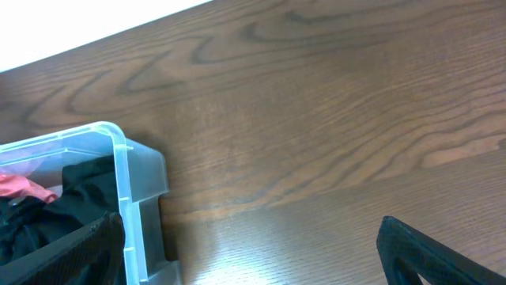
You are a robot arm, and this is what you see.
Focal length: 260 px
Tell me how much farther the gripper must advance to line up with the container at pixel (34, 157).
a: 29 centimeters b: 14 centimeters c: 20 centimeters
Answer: c
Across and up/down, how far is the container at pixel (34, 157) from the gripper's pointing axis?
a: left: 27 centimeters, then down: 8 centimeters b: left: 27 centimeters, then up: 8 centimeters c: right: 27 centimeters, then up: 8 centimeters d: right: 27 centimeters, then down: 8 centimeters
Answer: a
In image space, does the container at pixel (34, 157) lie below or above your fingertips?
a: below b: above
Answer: b
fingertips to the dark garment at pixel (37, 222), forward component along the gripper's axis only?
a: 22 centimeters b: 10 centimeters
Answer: a
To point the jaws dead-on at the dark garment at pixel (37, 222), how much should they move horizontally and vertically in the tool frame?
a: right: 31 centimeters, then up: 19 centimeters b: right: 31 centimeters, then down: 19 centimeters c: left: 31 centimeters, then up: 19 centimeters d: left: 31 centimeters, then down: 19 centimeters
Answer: d
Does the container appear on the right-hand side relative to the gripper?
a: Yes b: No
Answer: b
